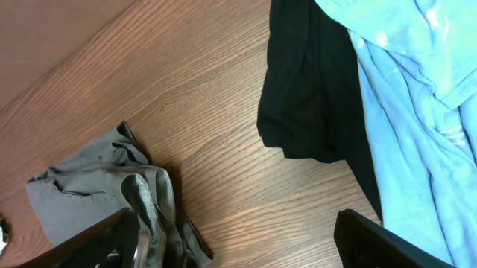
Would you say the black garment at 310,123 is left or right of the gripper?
Right
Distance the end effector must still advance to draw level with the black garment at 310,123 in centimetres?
Approximately 21.8 cm
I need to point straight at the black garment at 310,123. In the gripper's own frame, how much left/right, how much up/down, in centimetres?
9.4 cm right; 4.7 cm down
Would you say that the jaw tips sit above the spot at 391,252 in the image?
Yes
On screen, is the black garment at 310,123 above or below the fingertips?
Above
